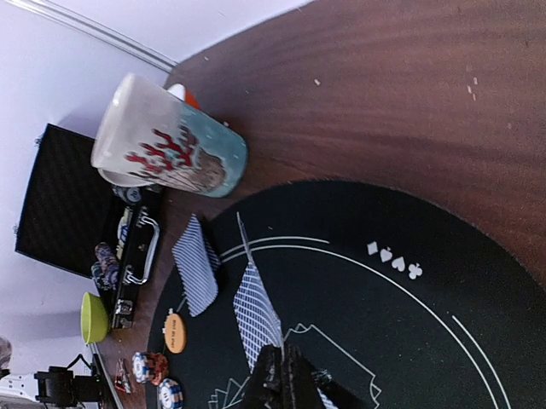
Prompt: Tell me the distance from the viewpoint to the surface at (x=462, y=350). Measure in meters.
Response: 0.119 m from the camera.

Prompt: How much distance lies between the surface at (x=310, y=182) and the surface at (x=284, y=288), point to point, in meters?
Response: My estimate is 0.084 m.

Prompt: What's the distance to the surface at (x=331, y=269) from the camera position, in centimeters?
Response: It's 19.2 cm away.

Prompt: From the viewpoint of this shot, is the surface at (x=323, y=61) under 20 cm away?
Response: No.

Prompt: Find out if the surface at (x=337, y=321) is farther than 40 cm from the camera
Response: No.

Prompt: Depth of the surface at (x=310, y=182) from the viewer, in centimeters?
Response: Depth: 22.6 cm.

